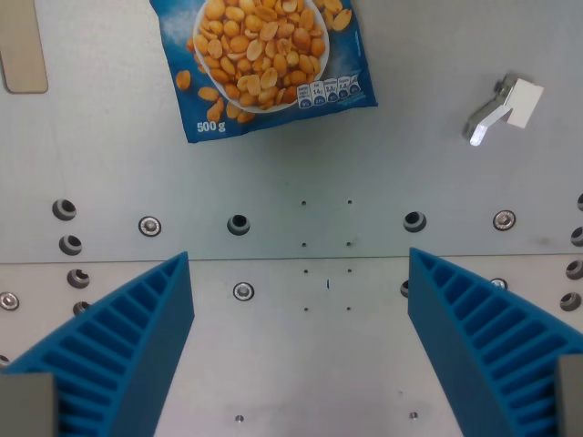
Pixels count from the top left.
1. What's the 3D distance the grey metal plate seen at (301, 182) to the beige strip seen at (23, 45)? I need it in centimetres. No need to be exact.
19 centimetres.
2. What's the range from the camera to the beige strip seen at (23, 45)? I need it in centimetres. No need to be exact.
35 centimetres.
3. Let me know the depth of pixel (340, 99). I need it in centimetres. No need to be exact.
35 centimetres.
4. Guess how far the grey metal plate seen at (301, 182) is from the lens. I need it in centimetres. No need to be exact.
38 centimetres.
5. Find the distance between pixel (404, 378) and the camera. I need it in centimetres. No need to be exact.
45 centimetres.
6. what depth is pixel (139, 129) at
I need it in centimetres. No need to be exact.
37 centimetres.
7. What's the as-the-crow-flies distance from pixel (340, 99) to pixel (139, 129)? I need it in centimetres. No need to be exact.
13 centimetres.
